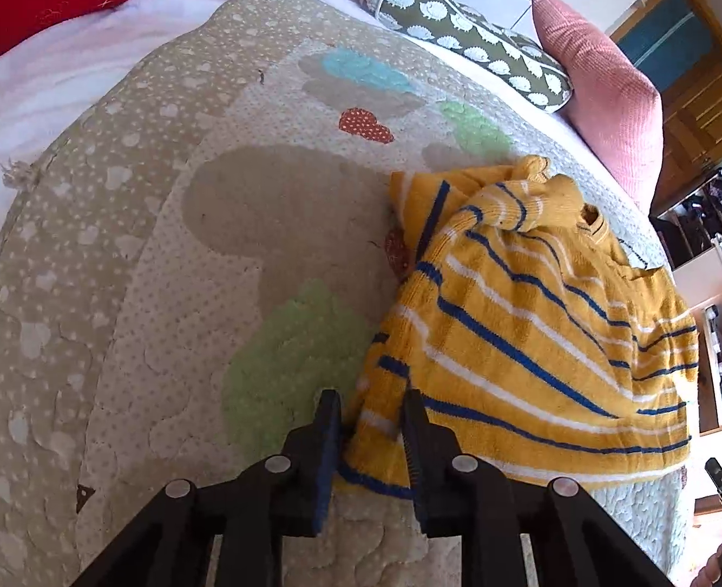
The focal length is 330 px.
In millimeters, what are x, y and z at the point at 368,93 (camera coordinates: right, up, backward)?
(5, 175, -254)

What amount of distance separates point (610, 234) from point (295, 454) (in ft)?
1.283

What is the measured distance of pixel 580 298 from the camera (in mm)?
191

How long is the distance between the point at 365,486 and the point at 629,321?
24.3 cm

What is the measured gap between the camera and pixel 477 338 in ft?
0.476

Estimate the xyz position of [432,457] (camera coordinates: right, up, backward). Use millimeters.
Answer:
(19, -44, -80)

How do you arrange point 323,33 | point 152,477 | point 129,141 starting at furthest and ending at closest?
point 323,33, point 129,141, point 152,477

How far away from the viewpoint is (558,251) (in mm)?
193

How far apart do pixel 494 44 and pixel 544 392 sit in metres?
0.522

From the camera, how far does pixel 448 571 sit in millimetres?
114

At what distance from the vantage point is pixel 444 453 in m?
0.081

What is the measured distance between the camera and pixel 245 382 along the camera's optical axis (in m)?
0.126

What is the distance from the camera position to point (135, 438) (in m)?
0.094

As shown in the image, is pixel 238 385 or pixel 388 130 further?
pixel 388 130

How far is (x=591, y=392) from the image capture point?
0.163 m

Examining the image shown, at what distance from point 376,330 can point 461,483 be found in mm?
100

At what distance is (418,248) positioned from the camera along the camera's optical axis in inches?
6.57

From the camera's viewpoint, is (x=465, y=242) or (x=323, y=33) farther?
(x=323, y=33)

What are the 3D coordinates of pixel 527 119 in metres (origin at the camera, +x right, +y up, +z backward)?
(0.247, 0.265, -0.406)

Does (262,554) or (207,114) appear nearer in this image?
(262,554)

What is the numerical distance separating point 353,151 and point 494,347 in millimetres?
152

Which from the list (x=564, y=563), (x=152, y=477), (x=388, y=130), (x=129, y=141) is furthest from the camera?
(x=388, y=130)

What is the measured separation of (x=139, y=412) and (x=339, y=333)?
0.313ft
